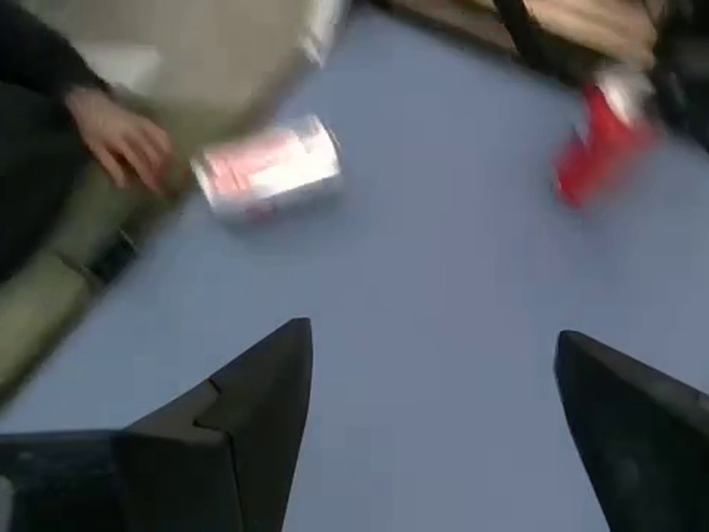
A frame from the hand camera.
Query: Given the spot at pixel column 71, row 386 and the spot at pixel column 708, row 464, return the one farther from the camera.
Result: the spot at pixel column 71, row 386
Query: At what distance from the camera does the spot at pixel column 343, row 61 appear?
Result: approx. 53.8 centimeters
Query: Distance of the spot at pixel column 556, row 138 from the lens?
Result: approx. 48.7 centimeters
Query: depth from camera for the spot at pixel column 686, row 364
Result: approx. 38.6 centimeters
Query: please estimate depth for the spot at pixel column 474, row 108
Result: approx. 50.6 centimeters
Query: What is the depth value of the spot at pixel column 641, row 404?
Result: approx. 7.2 centimeters
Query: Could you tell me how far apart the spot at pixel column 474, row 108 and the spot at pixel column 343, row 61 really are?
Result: approx. 15.7 centimeters
